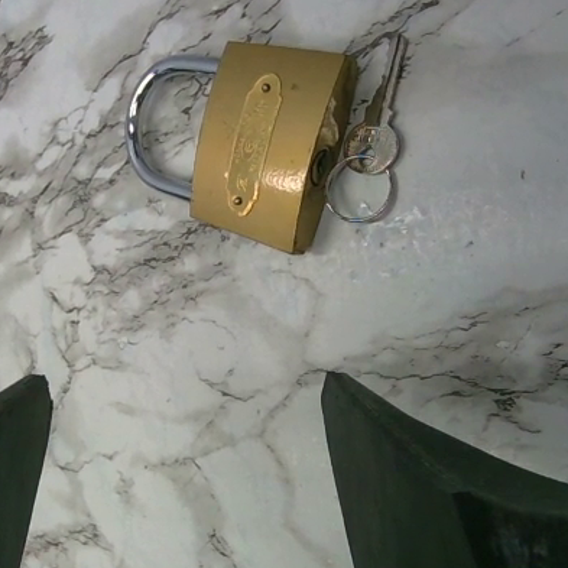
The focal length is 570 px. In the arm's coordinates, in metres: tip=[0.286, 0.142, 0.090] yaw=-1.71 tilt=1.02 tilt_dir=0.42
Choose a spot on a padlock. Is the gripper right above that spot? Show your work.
Padlock: pixel (281, 100)
Spot straight below the gripper: (328, 355)
Offset right in the image ≈ -0.007 m
Offset up in the image ≈ 0.088 m
Image right, in the arm's axes = (cos(yaw), sin(yaw)) = (cos(-1.71), sin(-1.71)) = (-0.139, -0.990)
Image up, in the arm's axes = (-sin(yaw), cos(yaw)) = (0.990, -0.139)
Move = offset right · image right + offset up · image up = -0.007 · (-0.139, -0.990) + 0.088 · (0.990, -0.139) = (0.088, -0.005) m
Target = tip + move = (0.286, 0.142) + (0.088, -0.005) = (0.374, 0.137) m
Distance to move = √(0.088² + (-0.005)²) = 0.088 m
Lined up (within 0.02 m)? 0.088 ≥ 0.02, so no
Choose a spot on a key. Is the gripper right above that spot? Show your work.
Key: pixel (373, 139)
Spot straight below the gripper: (328, 355)
Offset right in the image ≈ 0.019 m
Offset up in the image ≈ 0.073 m
Image right, in the arm's axes = (cos(yaw), sin(yaw)) = (cos(-1.71), sin(-1.71)) = (-0.139, -0.990)
Image up, in the arm's axes = (-sin(yaw), cos(yaw)) = (0.990, -0.139)
Move = offset right · image right + offset up · image up = 0.019 · (-0.139, -0.990) + 0.073 · (0.990, -0.139) = (0.070, -0.029) m
Target = tip + move = (0.286, 0.142) + (0.070, -0.029) = (0.356, 0.113) m
Distance to move = √(0.070² + (-0.029)²) = 0.076 m
Lined up (within 0.02 m)? 0.076 ≥ 0.02, so no
